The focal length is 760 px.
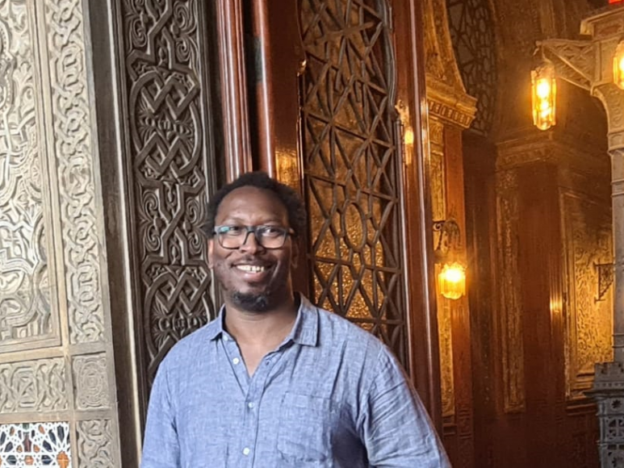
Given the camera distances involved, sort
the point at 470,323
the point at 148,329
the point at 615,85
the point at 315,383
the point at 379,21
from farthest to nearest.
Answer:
the point at 470,323
the point at 615,85
the point at 379,21
the point at 148,329
the point at 315,383

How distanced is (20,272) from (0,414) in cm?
40

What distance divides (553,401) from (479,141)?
2.53 m

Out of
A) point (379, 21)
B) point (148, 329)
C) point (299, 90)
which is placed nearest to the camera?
point (148, 329)

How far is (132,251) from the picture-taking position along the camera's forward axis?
1868mm

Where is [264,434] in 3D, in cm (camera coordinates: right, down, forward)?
(-9, 38, 144)

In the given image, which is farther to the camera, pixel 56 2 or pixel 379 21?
pixel 379 21

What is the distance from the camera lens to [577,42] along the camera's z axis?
5257 millimetres

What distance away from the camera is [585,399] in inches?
306

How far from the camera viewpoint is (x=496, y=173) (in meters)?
7.18

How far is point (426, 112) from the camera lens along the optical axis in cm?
276

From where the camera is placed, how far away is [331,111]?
2.38 metres

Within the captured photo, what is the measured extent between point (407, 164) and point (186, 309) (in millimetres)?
1032

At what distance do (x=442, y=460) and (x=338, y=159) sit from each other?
116cm

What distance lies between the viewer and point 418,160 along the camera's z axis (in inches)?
106

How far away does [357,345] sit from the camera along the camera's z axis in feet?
4.95

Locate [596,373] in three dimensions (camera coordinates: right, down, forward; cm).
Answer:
(209, 102, 558)

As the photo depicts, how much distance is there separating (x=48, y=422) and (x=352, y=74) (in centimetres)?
140

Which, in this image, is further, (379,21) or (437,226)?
(437,226)

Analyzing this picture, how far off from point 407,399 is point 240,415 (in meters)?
0.32

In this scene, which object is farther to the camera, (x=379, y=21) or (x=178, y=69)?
(x=379, y=21)

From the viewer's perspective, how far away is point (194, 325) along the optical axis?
1981 mm

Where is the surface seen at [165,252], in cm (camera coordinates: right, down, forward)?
(-37, 5, 195)
